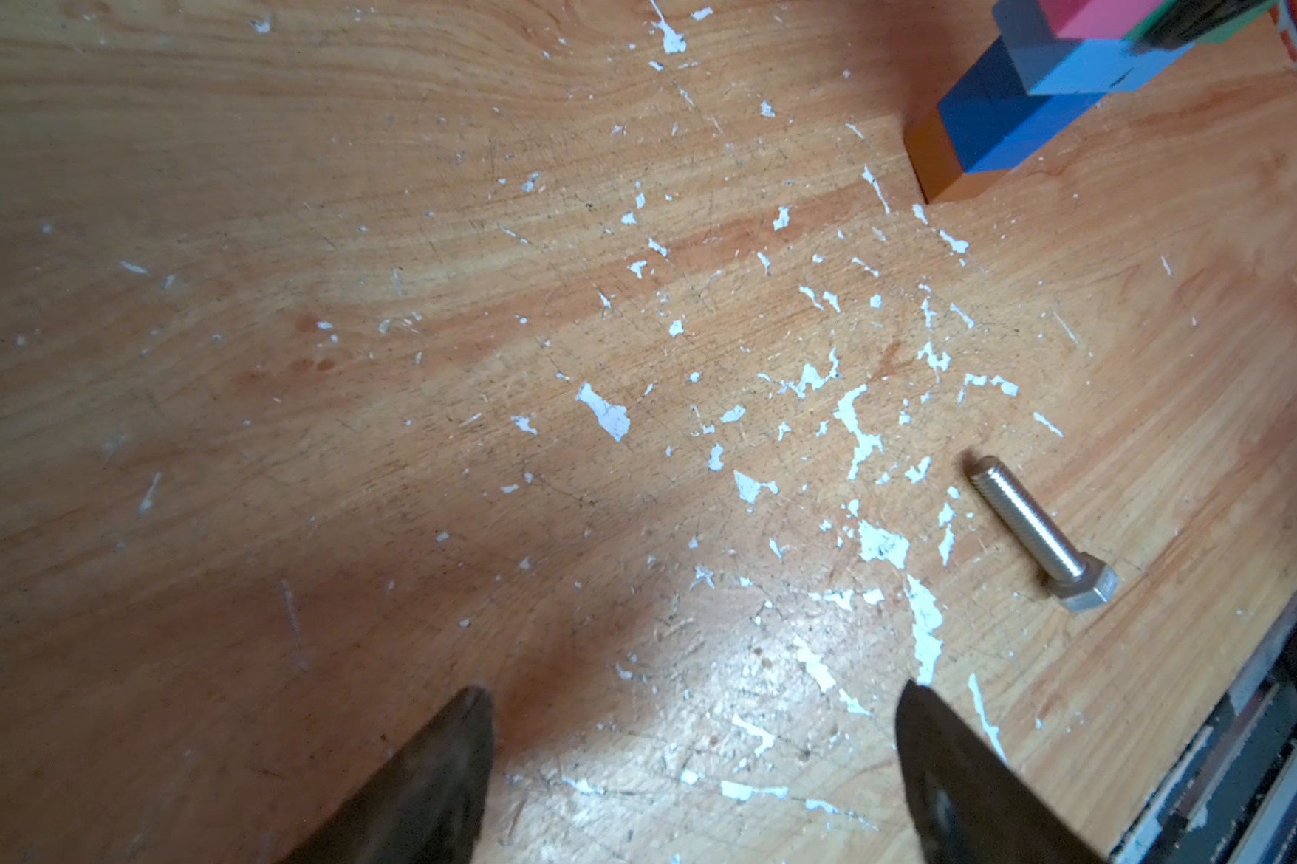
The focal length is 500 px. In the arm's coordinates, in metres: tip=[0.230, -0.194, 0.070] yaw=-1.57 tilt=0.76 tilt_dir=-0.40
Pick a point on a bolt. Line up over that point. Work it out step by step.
Bolt: at (1081, 583)
Where the gripper would land: (622, 652)
Offset right in the picture ≈ 0.179 m
Offset up in the picture ≈ 0.015 m
Picture right, in the arm's axes = (cos(yaw), sin(yaw)) = (cos(-1.57), sin(-1.57)) = (0.001, -1.000)
Picture up, in the arm's axes = (-sin(yaw), cos(yaw)) = (1.000, 0.001)
Move = offset right × picture right + offset up × picture up = 0.179 × (0.001, -1.000) + 0.015 × (1.000, 0.001) = (0.015, -0.179) m
New position = tip + move = (0.230, -0.194) + (0.015, -0.179) = (0.245, -0.373) m
Length of the move = √(0.015² + (-0.179)²) = 0.180 m
Already lined up (within 0.02 m)? 0.180 ≥ 0.02, so no
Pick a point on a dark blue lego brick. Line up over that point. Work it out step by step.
Dark blue lego brick: at (1002, 124)
Where the gripper would land: (622, 652)
Offset right in the picture ≈ 0.135 m
Offset up in the picture ≈ 0.177 m
Picture right, in the arm's axes = (cos(yaw), sin(yaw)) = (cos(-1.57), sin(-1.57)) = (0.001, -1.000)
Picture up, in the arm's axes = (-sin(yaw), cos(yaw)) = (1.000, 0.001)
Move = offset right × picture right + offset up × picture up = 0.135 × (0.001, -1.000) + 0.177 × (1.000, 0.001) = (0.177, -0.135) m
New position = tip + move = (0.230, -0.194) + (0.177, -0.135) = (0.407, -0.329) m
Length of the move = √(0.177² + (-0.135)²) = 0.223 m
Already lined up (within 0.02 m)? 0.223 ≥ 0.02, so no
